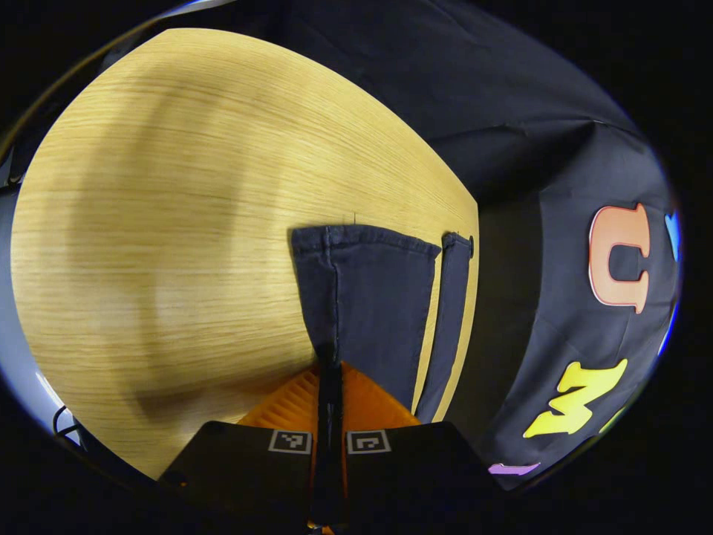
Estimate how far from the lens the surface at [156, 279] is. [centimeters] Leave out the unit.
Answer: 6.9
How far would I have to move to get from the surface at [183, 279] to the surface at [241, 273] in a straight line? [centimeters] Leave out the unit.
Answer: 2.9
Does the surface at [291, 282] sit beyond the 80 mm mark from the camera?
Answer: yes
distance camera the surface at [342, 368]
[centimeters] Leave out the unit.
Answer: 14.0
